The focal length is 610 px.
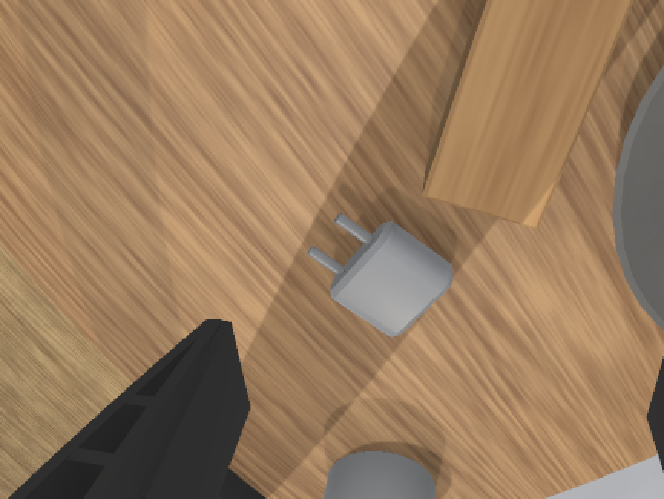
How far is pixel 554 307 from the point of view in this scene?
0.246 meters

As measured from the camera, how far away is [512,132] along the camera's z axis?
0.184 metres

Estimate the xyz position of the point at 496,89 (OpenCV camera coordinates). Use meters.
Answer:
(0.049, -0.049, 0.178)

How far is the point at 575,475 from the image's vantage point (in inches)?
11.80

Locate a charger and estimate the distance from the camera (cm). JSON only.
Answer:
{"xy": [387, 277], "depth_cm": 23.3}

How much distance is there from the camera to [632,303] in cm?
23.8

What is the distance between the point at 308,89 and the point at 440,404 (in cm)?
16.1

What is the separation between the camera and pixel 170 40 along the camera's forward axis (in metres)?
0.216

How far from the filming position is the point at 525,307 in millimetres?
249

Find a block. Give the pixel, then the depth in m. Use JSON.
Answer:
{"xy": [539, 49], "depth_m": 0.169}

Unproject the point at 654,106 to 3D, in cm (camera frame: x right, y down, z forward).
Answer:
(10.1, -4.7, 17.3)

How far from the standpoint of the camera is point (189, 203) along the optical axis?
0.825 ft

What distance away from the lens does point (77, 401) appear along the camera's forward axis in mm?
1402
